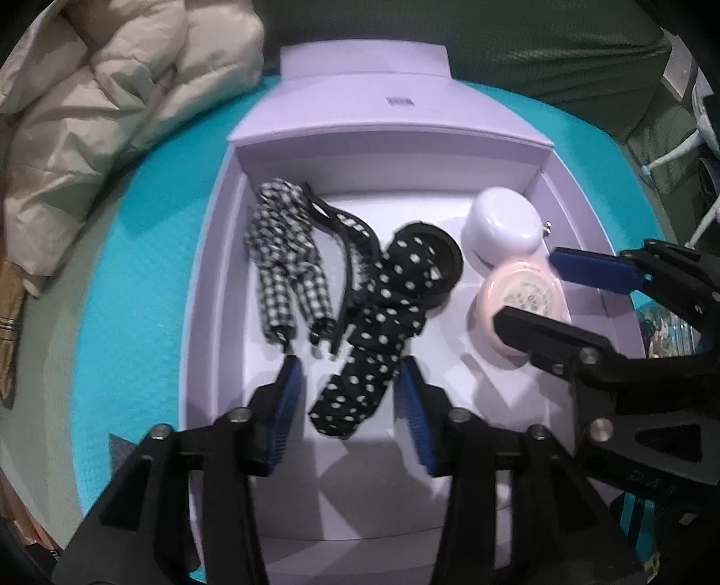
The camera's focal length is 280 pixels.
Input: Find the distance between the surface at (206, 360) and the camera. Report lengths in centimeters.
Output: That's 10.3 centimeters.
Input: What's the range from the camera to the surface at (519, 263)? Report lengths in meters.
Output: I'd say 0.139 meters.
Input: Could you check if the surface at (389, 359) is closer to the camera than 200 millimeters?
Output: yes
